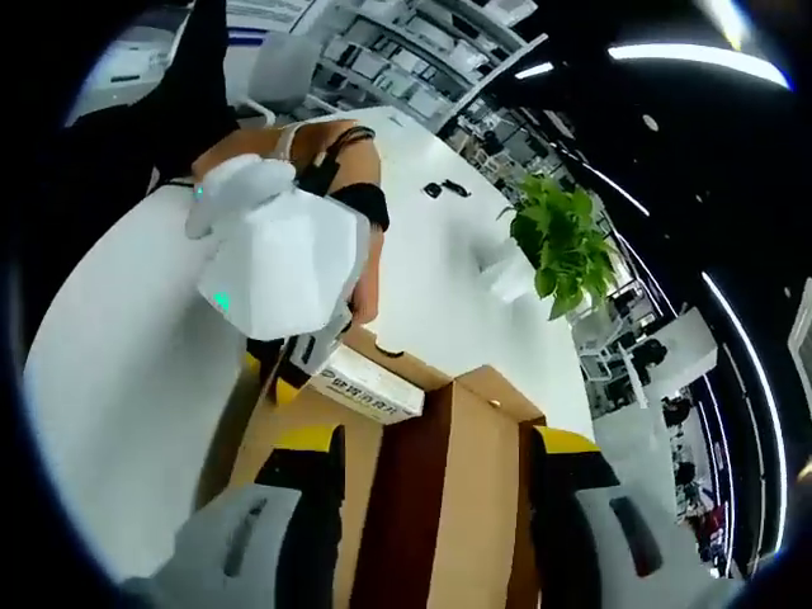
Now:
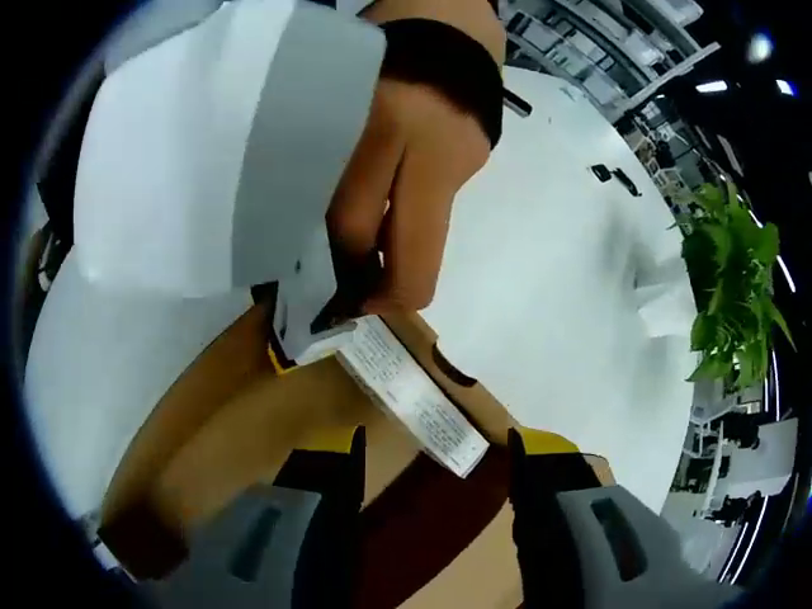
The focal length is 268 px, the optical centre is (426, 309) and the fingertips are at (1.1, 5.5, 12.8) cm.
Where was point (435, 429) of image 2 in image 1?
[393, 391]
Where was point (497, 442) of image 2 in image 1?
[430, 388]
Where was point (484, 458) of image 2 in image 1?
[425, 401]
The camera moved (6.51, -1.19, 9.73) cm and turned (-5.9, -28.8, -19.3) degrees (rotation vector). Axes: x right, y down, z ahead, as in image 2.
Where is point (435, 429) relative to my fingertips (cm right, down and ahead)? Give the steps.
In image 1: (393, 391)
Lens distortion: small
Without the rotation = (393, 391) rotated by (5.9, 28.8, 19.3) degrees = (507, 372)
Disparity in x = 507 - 435 = 72 px
Pixels from centre = 507 - 426 = 81 px
Depth = (focal length * move right - pixels from centre * move ahead) / disparity = (268 * 6.51 - 81 * 9.73) / 72 = (1744.68 - 788.13) / 72 = 956.55 / 72 = 13.3 cm
Right of the camera ~ 0.5 cm
Down from the camera ~ 6.4 cm
Offset = (right, down, depth) - fingertips = (0.5, 6.4, 13.3) - (1.1, 5.5, 12.8) = (-0.6, 0.9, 0.5) cm
Between the fingers? yes
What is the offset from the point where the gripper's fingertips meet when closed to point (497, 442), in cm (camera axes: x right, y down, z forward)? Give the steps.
In image 1: (430, 388)
Lens distortion: too large to triangulate
Estimated depth ~ 15.0 cm
Right of the camera ~ 4.5 cm
Down from the camera ~ 8.4 cm
Offset = (right, down, depth) - fingertips = (4.5, 8.4, 15.0) - (1.1, 5.5, 12.8) = (3.4, 2.9, 2.2) cm
Between the fingers? no
